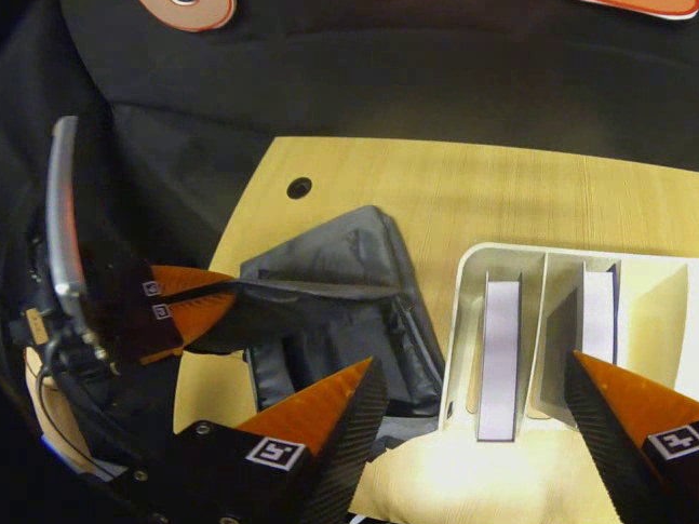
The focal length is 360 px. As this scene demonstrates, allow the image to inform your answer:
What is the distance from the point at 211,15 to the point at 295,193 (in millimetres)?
442

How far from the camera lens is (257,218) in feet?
2.348

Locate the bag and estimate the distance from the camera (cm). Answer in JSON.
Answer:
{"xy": [340, 269], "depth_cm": 56.0}

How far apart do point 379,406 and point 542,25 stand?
1.551 ft

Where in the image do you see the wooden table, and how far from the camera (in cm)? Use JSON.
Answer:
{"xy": [502, 193], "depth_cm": 56.5}

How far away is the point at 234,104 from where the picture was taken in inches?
26.51

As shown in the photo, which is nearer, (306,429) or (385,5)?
(306,429)

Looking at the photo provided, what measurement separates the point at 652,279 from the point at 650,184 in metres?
0.333

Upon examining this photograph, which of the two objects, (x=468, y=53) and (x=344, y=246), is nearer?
(x=468, y=53)

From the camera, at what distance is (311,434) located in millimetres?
100

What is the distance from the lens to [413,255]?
1.857ft

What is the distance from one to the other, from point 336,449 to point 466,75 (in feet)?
1.797

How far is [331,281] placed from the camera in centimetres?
55.6

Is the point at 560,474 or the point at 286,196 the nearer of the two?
the point at 560,474

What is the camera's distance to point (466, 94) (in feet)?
1.588

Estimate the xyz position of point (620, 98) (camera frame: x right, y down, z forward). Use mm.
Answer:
(387, -278, 343)

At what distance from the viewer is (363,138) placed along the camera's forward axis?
0.716 m

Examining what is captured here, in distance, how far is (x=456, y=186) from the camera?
602 millimetres

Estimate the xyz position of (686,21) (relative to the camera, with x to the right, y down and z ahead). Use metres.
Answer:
(0.349, -0.311, 0.149)
